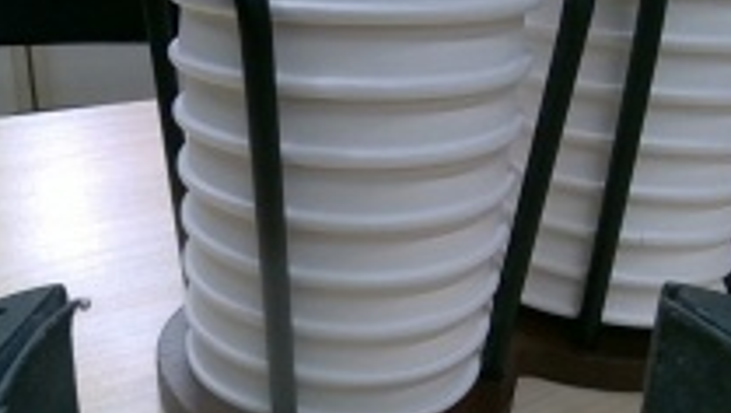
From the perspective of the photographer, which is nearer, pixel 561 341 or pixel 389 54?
pixel 389 54

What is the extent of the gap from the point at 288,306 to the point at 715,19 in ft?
0.435

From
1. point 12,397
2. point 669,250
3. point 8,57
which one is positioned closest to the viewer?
point 12,397

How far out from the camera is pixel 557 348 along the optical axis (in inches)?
9.24

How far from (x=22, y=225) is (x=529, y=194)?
0.738 feet

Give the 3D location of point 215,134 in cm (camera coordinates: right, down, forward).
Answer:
(-3.4, -1.6, 16.8)

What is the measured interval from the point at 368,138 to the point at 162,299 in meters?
0.140

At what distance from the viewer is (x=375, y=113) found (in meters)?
0.158

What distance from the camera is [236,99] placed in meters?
0.162

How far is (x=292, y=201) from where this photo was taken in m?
0.166

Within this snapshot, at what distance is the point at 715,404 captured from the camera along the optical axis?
0.088 metres

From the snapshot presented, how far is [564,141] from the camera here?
0.738 ft

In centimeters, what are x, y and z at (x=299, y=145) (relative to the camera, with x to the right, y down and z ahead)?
(-1.4, -1.3, 16.0)

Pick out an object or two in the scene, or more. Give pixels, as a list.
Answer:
- black wire cup holder [260, 190]

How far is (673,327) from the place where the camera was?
3.78 inches

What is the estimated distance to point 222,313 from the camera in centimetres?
18.7

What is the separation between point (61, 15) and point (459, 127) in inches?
36.68

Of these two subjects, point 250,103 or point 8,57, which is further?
point 8,57
